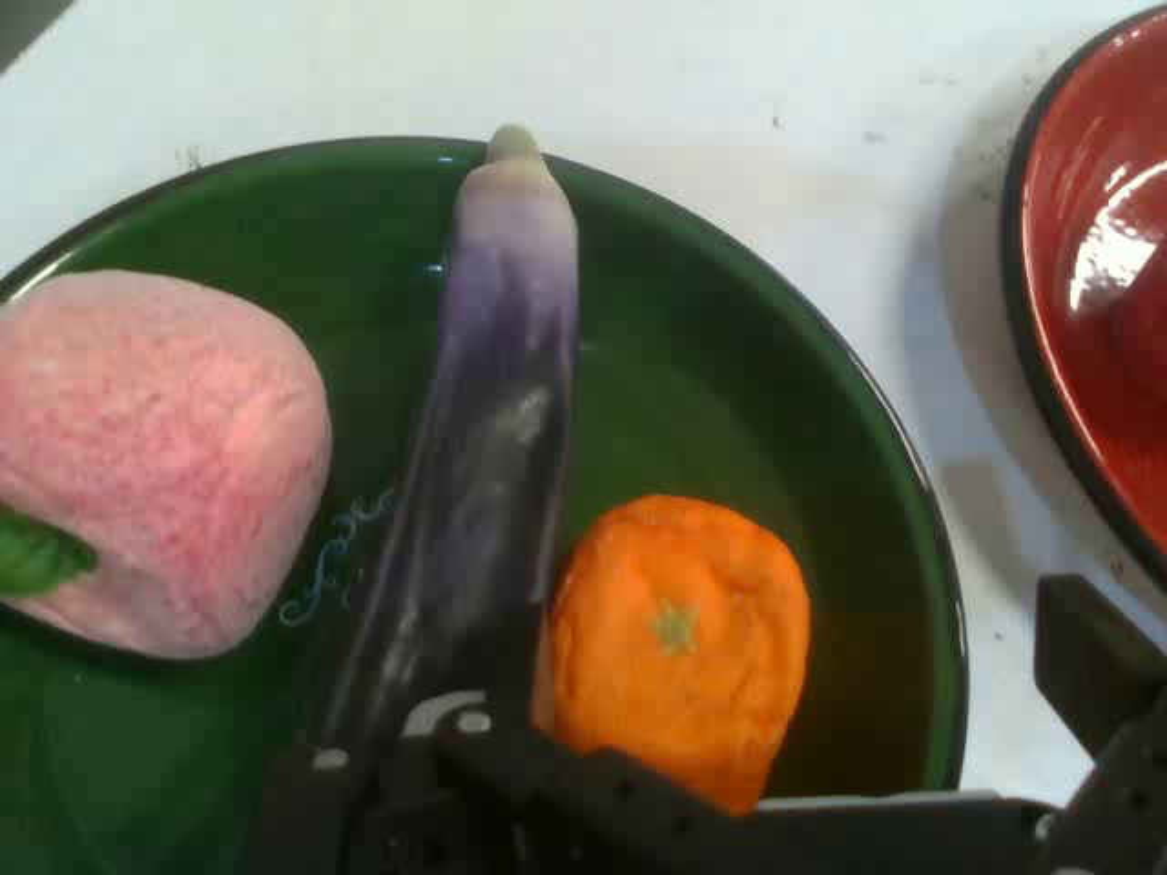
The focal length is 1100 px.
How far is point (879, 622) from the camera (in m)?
0.237
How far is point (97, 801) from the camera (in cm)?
21.8
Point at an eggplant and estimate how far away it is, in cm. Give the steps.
Location: (460, 573)
Edges: (412, 434), (566, 477)
Apparent size = √((566 - 412)² + (477 - 434)²) = 160 px
Physical size ≈ 3.1 cm
Depth = focal length · physical size / apparent size = 1100 · 3.1 / 160 = 21.3 cm
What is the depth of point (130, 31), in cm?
30.6
